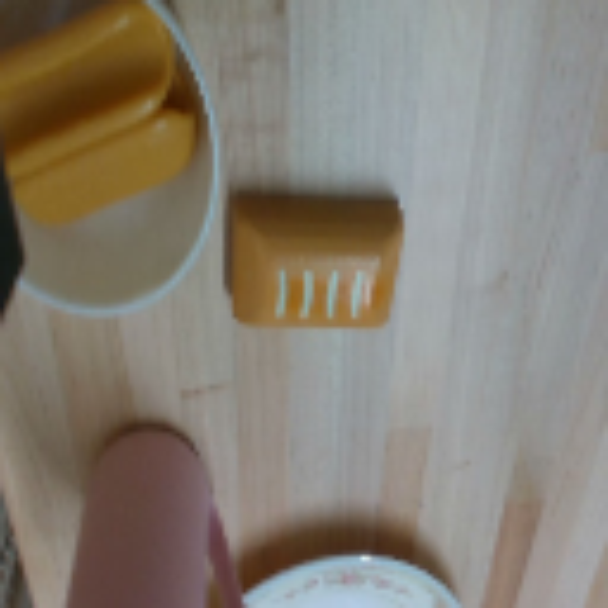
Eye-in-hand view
Input: Any bread in view?
Output: Yes.
Input: How far does the spot at pixel (330, 178) lie from the point of view of this shot (centimetres)?
Output: 31.3 cm.
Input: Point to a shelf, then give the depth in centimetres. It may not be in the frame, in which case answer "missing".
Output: missing
